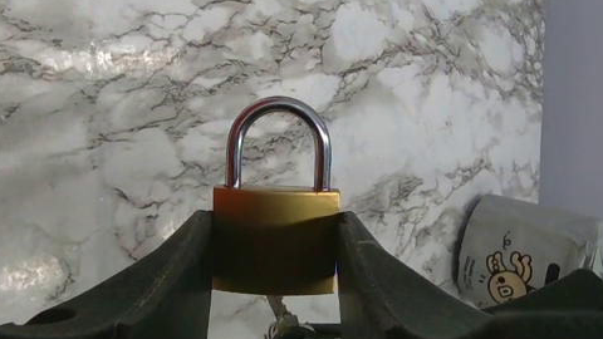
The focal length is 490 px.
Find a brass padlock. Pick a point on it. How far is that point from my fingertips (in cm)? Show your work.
Where the fingertips would meet: at (276, 223), depth ≈ 14.9 cm
Brass padlock: at (273, 244), depth ≈ 13.9 cm
Forward = object depth − fingertip depth = 13.9 − 14.9 = -1.0 cm
Right of the fingertips ≈ 0.0 cm
Down from the fingertips ≈ 0.5 cm
Straight-line distance = √(forward² + right² + down²) = √((-1.0)² + 0.0² + 0.5²) = 1.1 cm
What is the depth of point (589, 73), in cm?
63.5
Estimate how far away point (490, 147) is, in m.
0.54
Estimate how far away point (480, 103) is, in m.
0.52
